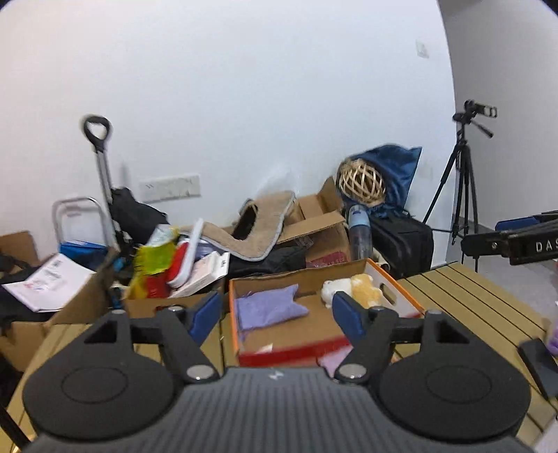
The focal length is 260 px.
1. The spot at pixel (123, 242) or the purple pillow at pixel (268, 307), which one's closer?
The purple pillow at pixel (268, 307) is nearer.
2. I'm trying to tell which is farther from the camera, the slatted tabletop at pixel (488, 300) or the spot at pixel (367, 115).
The spot at pixel (367, 115) is further.
3. For this image, determine the depth of the spot at pixel (138, 246).
Its depth is about 79.2 cm.
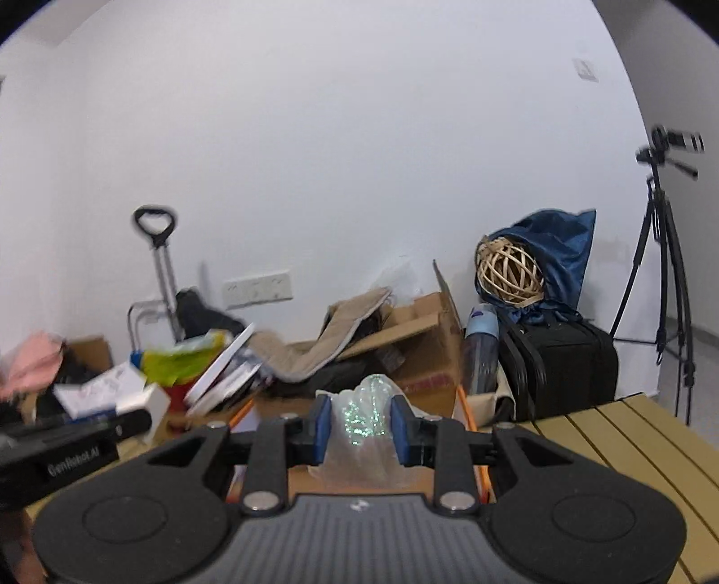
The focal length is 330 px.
4. The black case at pixel (561, 364) or the slatted wooden table at pixel (629, 444), which one's closer?
The slatted wooden table is nearer.
5. I'm trying to tell which is farther from the camera, the wicker ball at pixel (510, 272) or the spot at pixel (468, 348).
The wicker ball at pixel (510, 272) is further.
6. For this image, determine the depth of the spot at pixel (372, 211).
Its depth is about 97.8 cm.
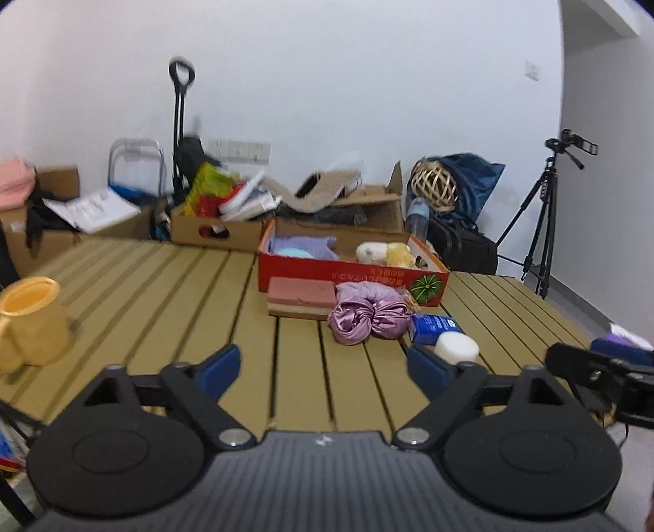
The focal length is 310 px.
7. The red cardboard box at pixel (352, 274) or the white round sponge at pixel (456, 348), which one's closer?
The white round sponge is nearer.
8. I'm trying to tell which is farther from the camera, the lilac cloth at pixel (301, 246) or the pink sponge block at pixel (301, 297).
The lilac cloth is further.
9. For this image, determine the depth of the slatted table at pixel (164, 295).
Its depth is about 44.7 cm.
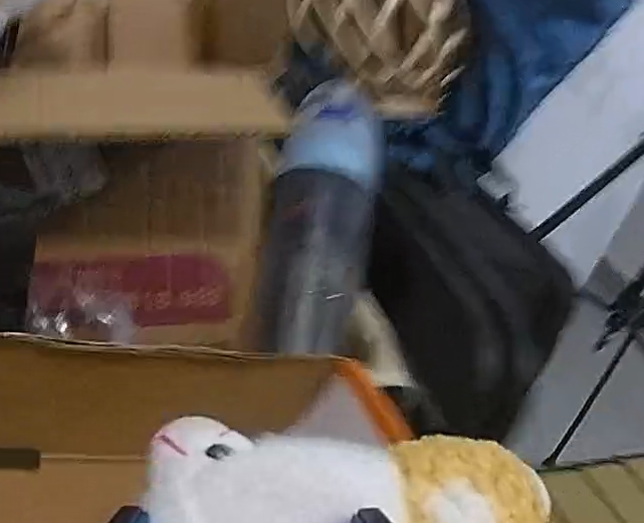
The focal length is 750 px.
10. The spot at pixel (209, 413) or the spot at pixel (635, 224), which one's closer?
The spot at pixel (209, 413) is nearer.
11. I'm trying to tell which is farther from the camera, the spot at pixel (116, 104) or the spot at pixel (609, 432).
The spot at pixel (609, 432) is further.
12. For this image, determine the depth of the spot at pixel (162, 176).
Its depth is about 46.2 cm.
